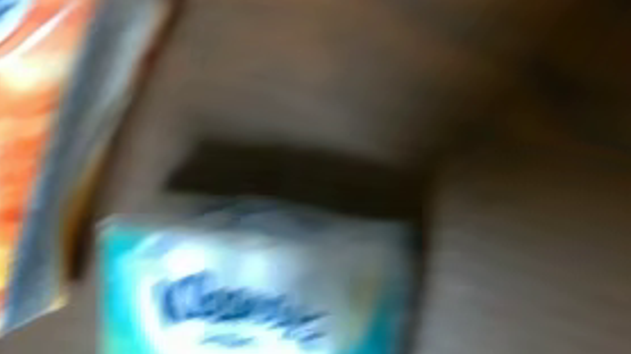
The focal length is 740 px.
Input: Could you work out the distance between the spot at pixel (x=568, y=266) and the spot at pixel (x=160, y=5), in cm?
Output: Roughly 8.7 cm.
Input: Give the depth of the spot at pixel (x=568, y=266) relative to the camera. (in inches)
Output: 5.4 in.
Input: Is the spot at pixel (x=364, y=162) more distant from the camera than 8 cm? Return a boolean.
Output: True
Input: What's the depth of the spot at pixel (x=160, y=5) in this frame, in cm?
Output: It's roughly 13.6 cm from the lens.
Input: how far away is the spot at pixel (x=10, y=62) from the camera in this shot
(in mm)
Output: The camera is 117 mm from the spot at pixel (x=10, y=62).
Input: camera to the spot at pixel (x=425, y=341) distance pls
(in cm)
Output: 14.4 cm or so.
